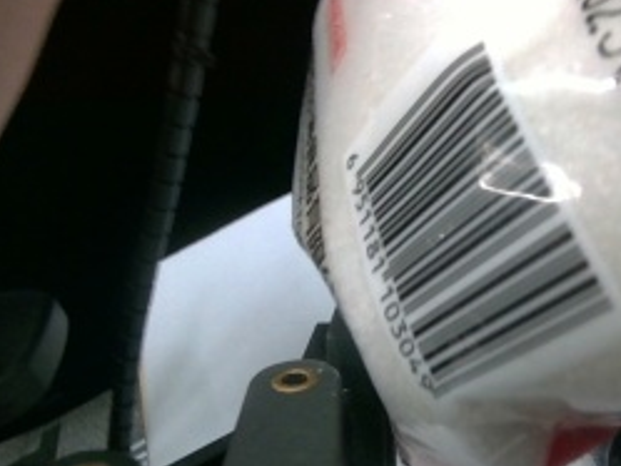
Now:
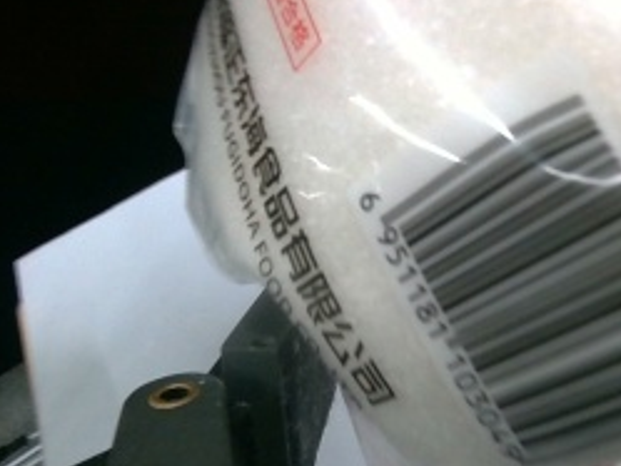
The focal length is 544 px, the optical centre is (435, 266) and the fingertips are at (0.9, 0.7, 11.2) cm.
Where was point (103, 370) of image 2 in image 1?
[204, 376]
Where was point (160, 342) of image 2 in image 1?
[254, 352]
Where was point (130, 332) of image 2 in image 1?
[229, 342]
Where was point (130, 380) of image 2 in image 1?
[231, 381]
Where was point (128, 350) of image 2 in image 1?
[226, 354]
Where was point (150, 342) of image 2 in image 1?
[245, 347]
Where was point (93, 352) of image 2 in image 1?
[196, 361]
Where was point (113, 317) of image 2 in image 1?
[216, 325]
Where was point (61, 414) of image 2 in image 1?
[164, 422]
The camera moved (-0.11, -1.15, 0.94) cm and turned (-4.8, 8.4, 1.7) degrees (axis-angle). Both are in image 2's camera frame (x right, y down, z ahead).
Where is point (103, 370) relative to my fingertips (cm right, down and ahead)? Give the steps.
In image 1: (204, 376)
Lens distortion: small
With the camera's turn undone = (204, 376) rotated by (4.8, -8.4, -1.7) degrees = (110, 344)
Disparity in y = 344 - 370 = -26 px
Pixels from centre = 344 - 266 = 78 px
Depth = (focal length · move down - pixels from centre · move ahead) / disparity = (544 · (-1.15) - 78 · 0.94) / (-26) = (-625.6 - 73.32) / (-26) = -698.92 / (-26) = 26.9 cm
Right of the camera ≈ -16.6 cm
Down from the camera ≈ 5.2 cm
From the fingertips = (right, down, depth) - fingertips = (-16.6, 5.2, 26.9) - (0.9, 0.7, 11.2) = (-17.5, 4.5, 15.7) cm
Between the fingers? no
